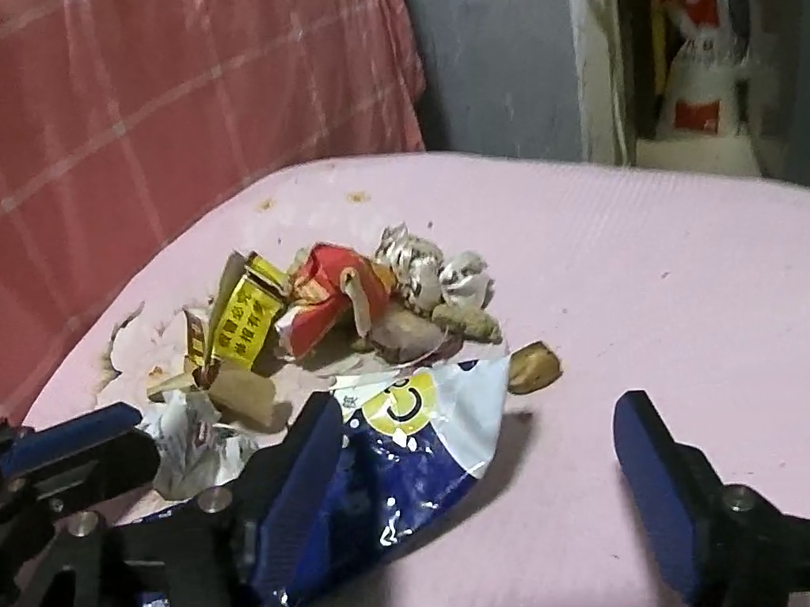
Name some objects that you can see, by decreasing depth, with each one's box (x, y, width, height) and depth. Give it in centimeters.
1. red crumpled wrapper: [276, 244, 120, 115], 17.8 cm
2. crumpled white paper: [140, 390, 117, 111], 13.6 cm

